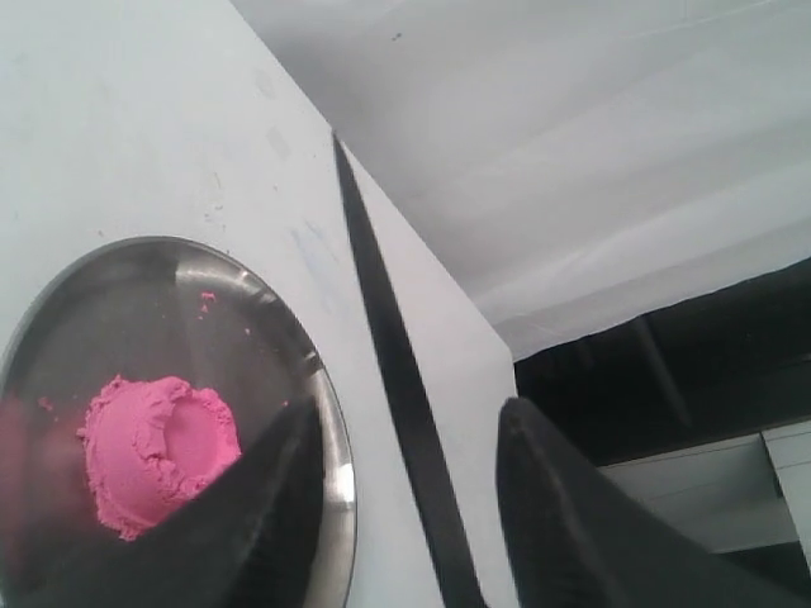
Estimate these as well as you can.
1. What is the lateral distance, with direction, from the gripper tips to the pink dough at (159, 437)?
About 0.112 m left.
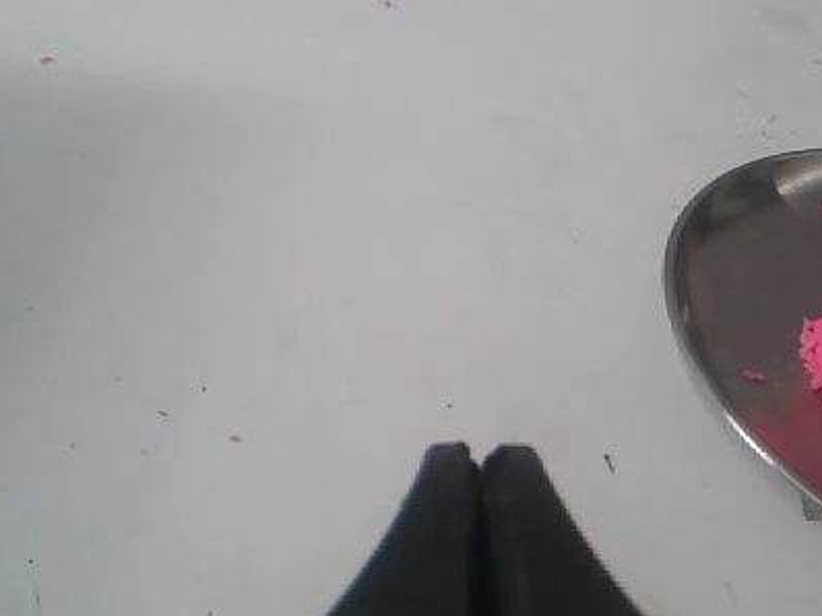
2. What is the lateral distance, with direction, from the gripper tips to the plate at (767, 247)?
About 0.124 m right.
